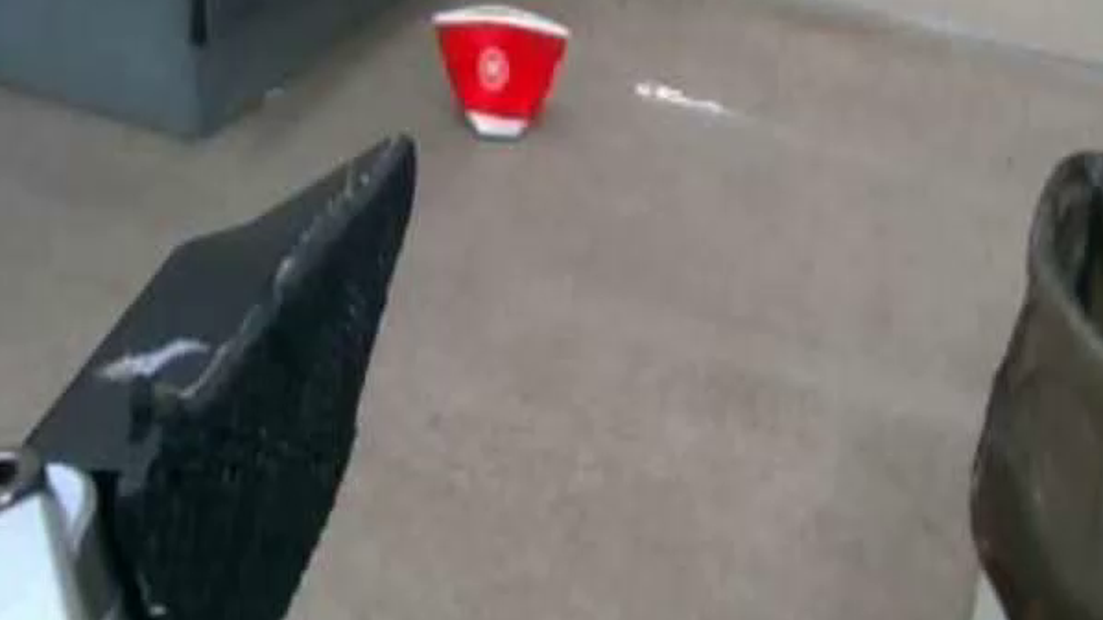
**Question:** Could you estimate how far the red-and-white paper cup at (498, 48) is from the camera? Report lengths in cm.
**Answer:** I'd say 103.6 centimeters.

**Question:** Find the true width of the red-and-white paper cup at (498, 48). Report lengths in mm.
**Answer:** My estimate is 122 millimeters.

